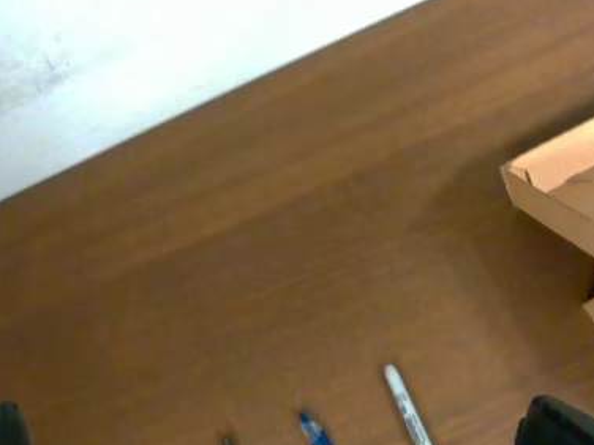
**For a person standing where the camera is and facing the same way, which hand, left or right, is farther from the marker seen at (419, 434)?
[A] left
[B] right**
A

**I want a half-size crop that excludes the marker seen at (419, 434). Which half do I discard, right or left?
[A] right
[B] left**
A

